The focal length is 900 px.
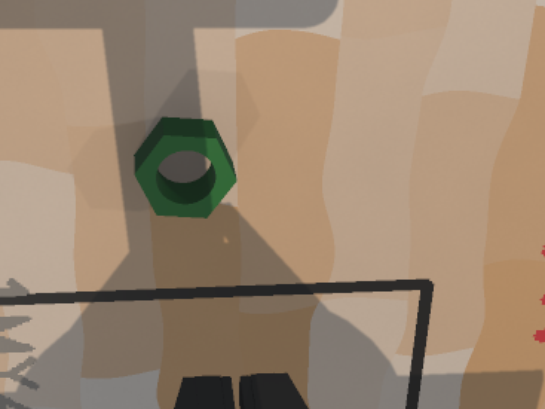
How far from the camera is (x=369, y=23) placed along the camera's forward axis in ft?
0.632

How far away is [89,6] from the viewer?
0.182 metres

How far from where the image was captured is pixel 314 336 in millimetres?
230

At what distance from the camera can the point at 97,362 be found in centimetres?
22.5

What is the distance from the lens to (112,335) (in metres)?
0.222

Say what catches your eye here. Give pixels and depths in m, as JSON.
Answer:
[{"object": "nut", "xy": [190, 192], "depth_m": 0.200}]

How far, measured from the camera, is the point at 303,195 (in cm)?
21.0

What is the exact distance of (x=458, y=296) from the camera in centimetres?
23.0
